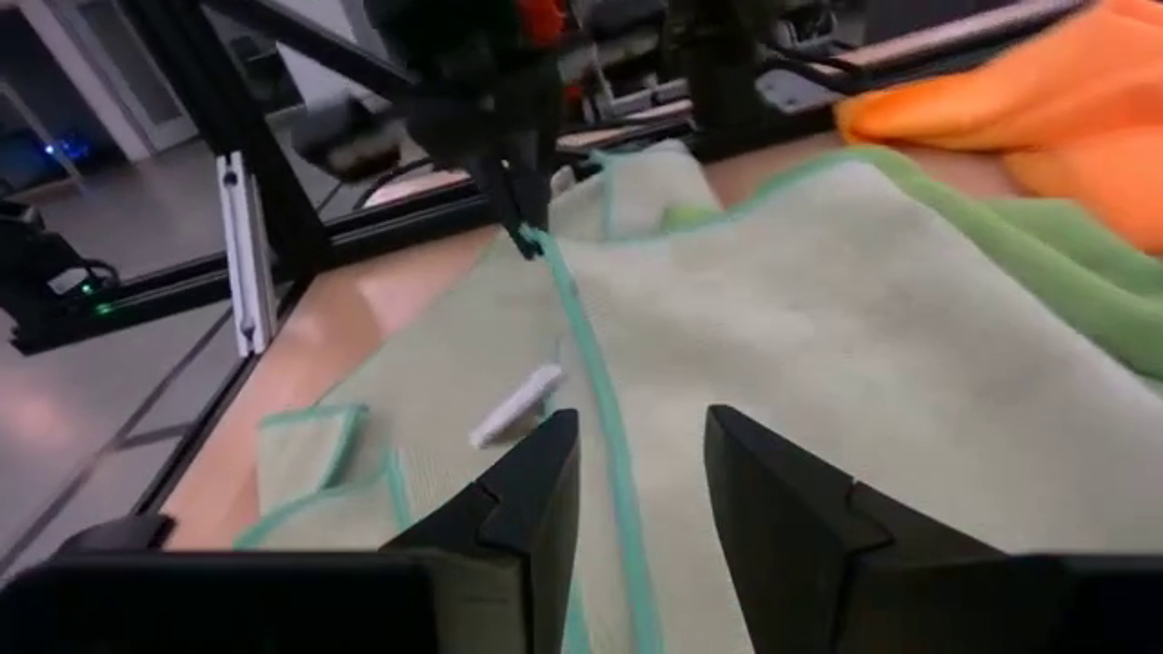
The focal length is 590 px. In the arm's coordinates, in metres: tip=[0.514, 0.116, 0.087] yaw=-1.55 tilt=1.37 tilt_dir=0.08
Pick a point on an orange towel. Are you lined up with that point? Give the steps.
Orange towel: pixel (1060, 106)
Going straight down, the gripper lands: below the picture
Error right in the picture ≈ 0.228 m
Error up in the picture ≈ 0.230 m
Picture right, in the arm's axes = (cos(yaw), sin(yaw)) = (cos(-1.55), sin(-1.55)) = (0.021, -1.000)
Picture up, in the arm's axes = (-sin(yaw), cos(yaw)) = (1.000, 0.021)
Move = error right * picture right + error up * picture up = 0.228 * (0.021, -1.000) + 0.230 * (1.000, 0.021) = (0.235, -0.223) m
New position = tip + move = (0.514, 0.116) + (0.235, -0.223) = (0.749, -0.107) m
Length of the move = sqrt(0.235^2 + (-0.223)^2) = 0.324 m
Lined up (within 0.02 m)? 0.324 >= 0.02, so no
